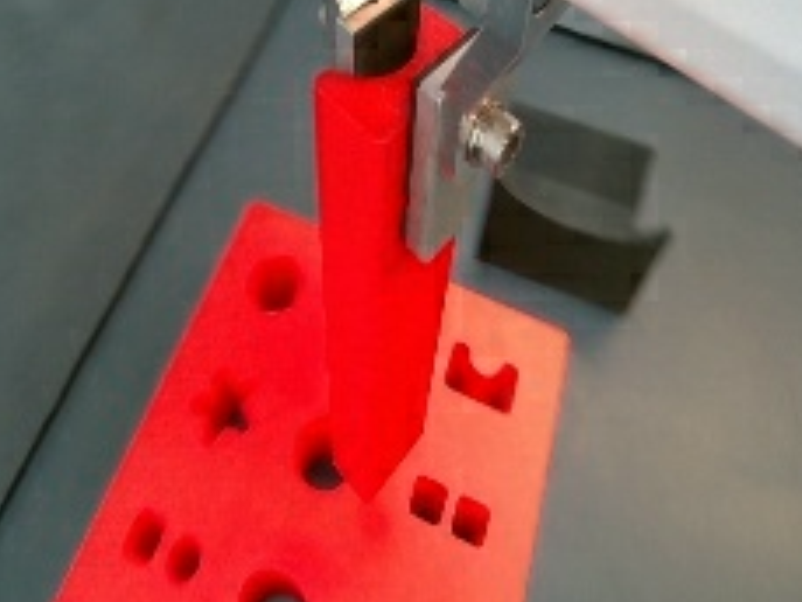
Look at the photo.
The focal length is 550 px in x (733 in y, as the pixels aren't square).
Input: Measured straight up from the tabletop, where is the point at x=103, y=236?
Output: 0.031 m
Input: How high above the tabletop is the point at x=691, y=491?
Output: 0.000 m
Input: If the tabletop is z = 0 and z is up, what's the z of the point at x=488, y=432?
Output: 0.050 m
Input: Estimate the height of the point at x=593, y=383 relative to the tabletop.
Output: 0.000 m
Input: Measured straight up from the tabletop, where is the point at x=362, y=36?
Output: 0.277 m
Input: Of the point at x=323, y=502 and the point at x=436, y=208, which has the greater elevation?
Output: The point at x=436, y=208
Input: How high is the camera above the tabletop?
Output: 0.354 m
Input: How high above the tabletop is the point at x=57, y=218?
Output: 0.059 m
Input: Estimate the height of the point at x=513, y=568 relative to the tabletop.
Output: 0.049 m
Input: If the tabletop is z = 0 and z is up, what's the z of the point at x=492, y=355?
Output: 0.049 m
